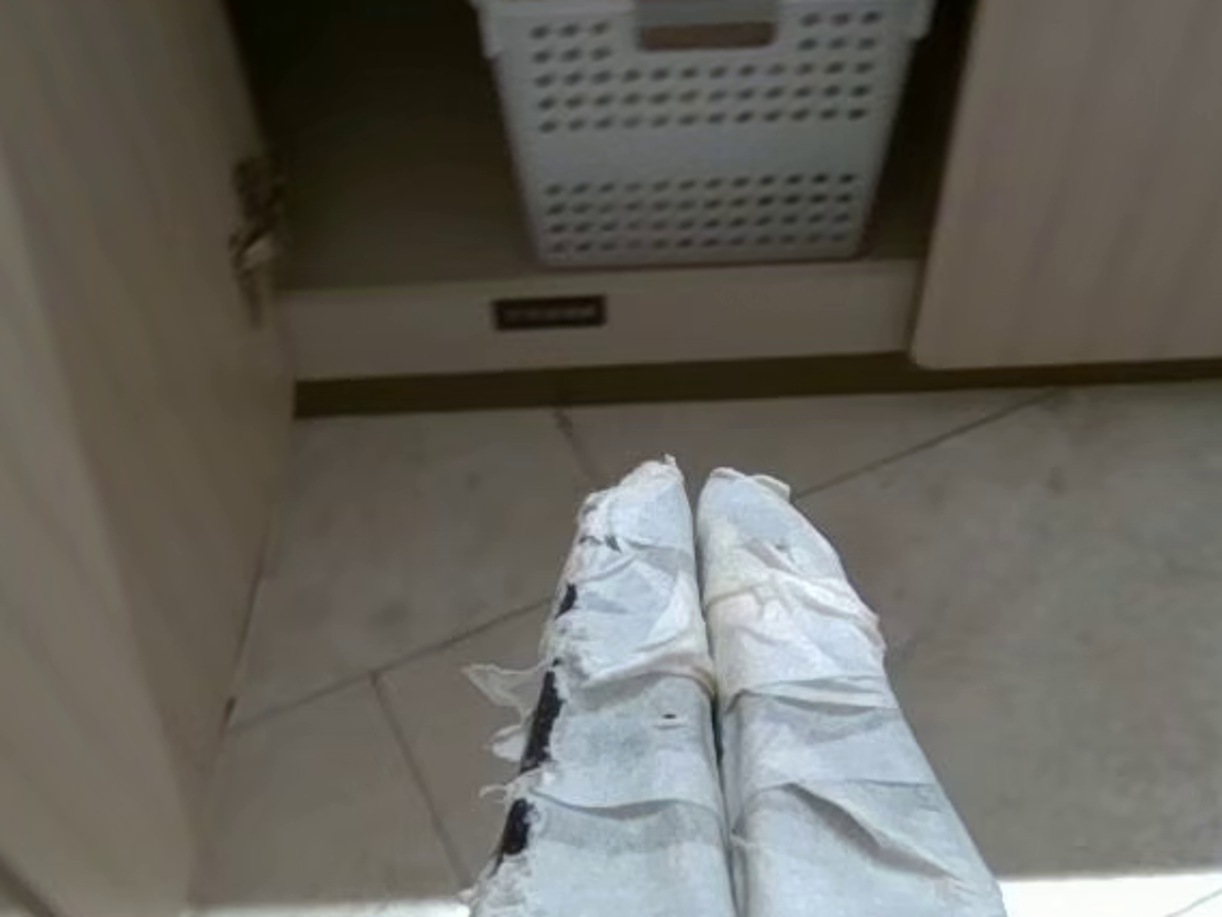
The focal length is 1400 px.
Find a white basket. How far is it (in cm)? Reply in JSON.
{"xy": [702, 149], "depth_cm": 85.1}
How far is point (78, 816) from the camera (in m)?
0.619
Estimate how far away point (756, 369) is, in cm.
94.5
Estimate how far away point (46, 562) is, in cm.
58.4
